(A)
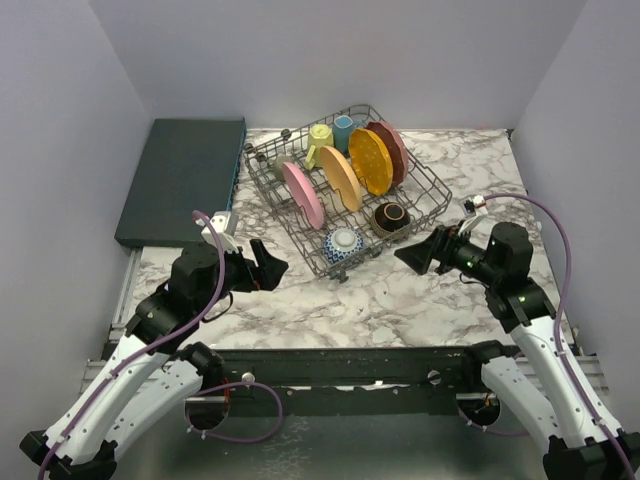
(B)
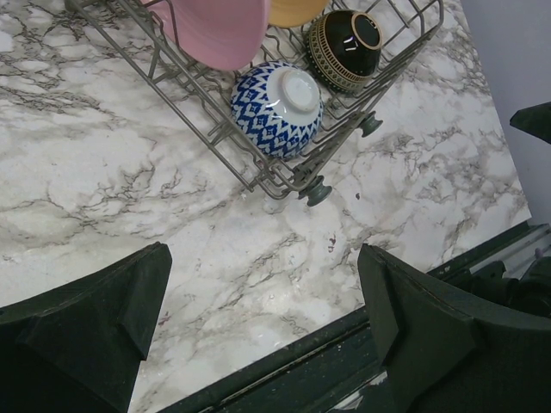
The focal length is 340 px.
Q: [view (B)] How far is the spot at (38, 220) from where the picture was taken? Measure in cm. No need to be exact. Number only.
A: 29
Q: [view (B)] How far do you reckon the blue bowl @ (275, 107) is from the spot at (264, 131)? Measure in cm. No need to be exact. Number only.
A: 3
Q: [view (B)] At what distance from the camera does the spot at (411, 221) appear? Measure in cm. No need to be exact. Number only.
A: 52
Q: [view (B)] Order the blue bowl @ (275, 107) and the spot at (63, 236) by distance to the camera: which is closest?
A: spot at (63, 236)
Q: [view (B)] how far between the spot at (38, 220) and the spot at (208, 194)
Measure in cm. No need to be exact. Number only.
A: 16
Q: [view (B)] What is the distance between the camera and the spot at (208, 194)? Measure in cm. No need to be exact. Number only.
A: 37
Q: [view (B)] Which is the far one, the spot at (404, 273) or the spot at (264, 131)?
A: spot at (264, 131)
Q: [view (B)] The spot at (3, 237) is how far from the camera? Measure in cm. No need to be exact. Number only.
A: 27
